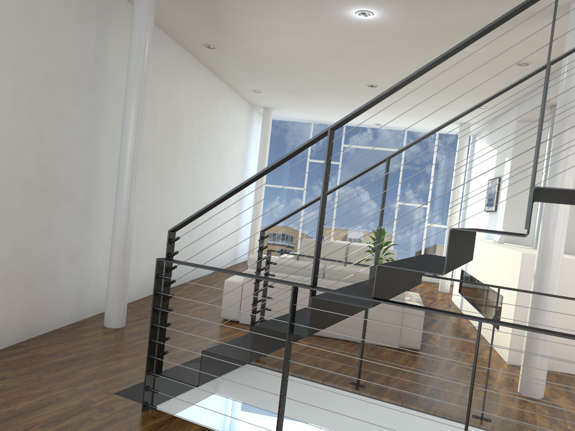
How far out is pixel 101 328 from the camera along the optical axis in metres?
3.50

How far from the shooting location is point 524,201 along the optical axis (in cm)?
549

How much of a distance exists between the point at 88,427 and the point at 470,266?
4.51m

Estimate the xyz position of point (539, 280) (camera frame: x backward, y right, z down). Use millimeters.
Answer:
(-3044, 1540, 320)

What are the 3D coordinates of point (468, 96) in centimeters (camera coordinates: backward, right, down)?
(-550, 199, -146)

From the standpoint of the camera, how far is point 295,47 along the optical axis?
4.45 metres

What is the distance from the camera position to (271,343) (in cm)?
226

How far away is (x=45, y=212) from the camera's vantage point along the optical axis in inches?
123

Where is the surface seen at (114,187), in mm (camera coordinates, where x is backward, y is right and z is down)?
(-3897, -1352, -324)

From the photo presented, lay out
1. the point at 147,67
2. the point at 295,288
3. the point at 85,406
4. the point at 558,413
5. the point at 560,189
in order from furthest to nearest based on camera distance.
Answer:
the point at 147,67 → the point at 558,413 → the point at 85,406 → the point at 295,288 → the point at 560,189

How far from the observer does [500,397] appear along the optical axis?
3.00 metres

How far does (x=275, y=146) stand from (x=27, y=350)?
6.14 m

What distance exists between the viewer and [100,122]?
3601 mm

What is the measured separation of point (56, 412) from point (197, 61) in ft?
13.1

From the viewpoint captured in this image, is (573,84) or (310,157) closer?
(573,84)

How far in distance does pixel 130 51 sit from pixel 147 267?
199 cm

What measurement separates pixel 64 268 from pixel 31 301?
36 centimetres

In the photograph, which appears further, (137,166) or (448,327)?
(448,327)

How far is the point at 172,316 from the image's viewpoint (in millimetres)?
4058

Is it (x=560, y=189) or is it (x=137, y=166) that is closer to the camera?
(x=560, y=189)

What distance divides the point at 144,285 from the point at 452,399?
2.90m

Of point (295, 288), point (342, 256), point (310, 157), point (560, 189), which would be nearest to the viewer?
point (560, 189)

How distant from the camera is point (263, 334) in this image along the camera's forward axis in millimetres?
2170
